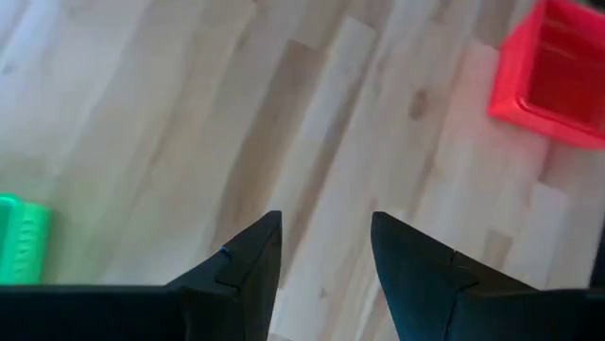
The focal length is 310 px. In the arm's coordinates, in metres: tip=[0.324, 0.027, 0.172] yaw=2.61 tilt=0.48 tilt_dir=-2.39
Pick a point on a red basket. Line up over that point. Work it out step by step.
Red basket: at (549, 90)
Going straight down, the gripper lands at: (288, 215)
Gap right in the image ≈ 0.291 m
Gap up in the image ≈ 0.135 m
Image right, in the arm's axes = (cos(yaw), sin(yaw)) = (cos(2.61), sin(2.61)) = (-0.862, 0.507)
Image up, in the arm's axes = (-sin(yaw), cos(yaw)) = (-0.507, -0.862)
Move = gap right * image right + gap up * image up = 0.291 * (-0.862, 0.507) + 0.135 * (-0.507, -0.862) = (-0.319, 0.031) m
New position = tip + move = (0.324, 0.027) + (-0.319, 0.031) = (0.005, 0.058) m
Distance to move = sqrt((-0.319)^2 + 0.031^2) = 0.321 m
Already lined up (within 0.02 m)? 0.321 >= 0.02, so no
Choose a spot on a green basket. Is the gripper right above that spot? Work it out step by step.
Green basket: at (24, 216)
Going straight down, the gripper lands at: (288, 215)
Gap right in the image ≈ -0.200 m
Gap up in the image ≈ 0.001 m
Image right, in the arm's axes = (cos(yaw), sin(yaw)) = (cos(2.61), sin(2.61)) = (-0.862, 0.507)
Image up, in the arm's axes = (-sin(yaw), cos(yaw)) = (-0.507, -0.862)
Move = gap right * image right + gap up * image up = -0.200 * (-0.862, 0.507) + 0.001 * (-0.507, -0.862) = (0.172, -0.102) m
New position = tip + move = (0.324, 0.027) + (0.172, -0.102) = (0.496, -0.075) m
Distance to move = sqrt(0.172^2 + (-0.102)^2) = 0.200 m
Lined up (within 0.02 m)? 0.200 >= 0.02, so no
